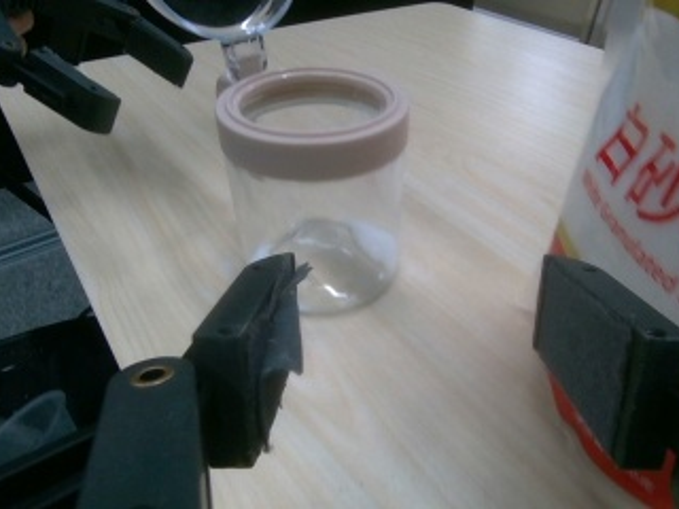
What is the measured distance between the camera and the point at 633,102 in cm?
12.7

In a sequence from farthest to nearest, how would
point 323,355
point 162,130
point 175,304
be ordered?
point 162,130 → point 175,304 → point 323,355

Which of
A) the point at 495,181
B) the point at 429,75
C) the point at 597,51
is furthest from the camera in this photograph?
the point at 597,51

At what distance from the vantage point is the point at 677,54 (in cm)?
10.9

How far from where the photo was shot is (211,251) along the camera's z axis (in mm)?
267

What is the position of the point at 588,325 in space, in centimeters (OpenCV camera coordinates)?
(4.4, 1.3, 7.9)

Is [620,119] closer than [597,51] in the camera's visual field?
Yes

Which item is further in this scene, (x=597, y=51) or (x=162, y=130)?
(x=597, y=51)

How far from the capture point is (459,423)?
0.591 feet

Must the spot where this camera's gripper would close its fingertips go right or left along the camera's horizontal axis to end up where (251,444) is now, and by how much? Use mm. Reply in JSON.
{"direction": "left", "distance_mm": 31}

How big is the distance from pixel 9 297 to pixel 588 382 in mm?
1298

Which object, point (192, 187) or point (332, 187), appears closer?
point (332, 187)

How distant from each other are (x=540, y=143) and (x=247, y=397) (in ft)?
1.152

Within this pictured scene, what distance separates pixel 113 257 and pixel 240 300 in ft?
0.695

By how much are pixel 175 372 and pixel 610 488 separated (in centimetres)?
16.5

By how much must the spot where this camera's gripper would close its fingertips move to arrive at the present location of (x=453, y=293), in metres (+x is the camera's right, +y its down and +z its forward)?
(0.041, 0.014, 0.122)

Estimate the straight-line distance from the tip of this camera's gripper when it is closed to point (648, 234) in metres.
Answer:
0.066

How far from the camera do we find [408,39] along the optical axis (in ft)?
1.807

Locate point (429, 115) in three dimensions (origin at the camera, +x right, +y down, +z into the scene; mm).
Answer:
(78, -120, 393)

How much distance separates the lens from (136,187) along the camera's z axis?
319 millimetres

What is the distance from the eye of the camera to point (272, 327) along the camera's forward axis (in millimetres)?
84

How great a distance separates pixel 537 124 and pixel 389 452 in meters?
0.316

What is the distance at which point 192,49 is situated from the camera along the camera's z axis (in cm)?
52.7

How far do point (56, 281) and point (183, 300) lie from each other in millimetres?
1078

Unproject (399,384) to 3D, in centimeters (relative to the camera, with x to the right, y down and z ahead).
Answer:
(2.6, 5.5, 19.4)

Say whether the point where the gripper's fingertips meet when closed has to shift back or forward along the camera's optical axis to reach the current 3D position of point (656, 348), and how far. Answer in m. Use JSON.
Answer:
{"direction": "back", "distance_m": 0.047}

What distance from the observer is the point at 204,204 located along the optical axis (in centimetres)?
30.2
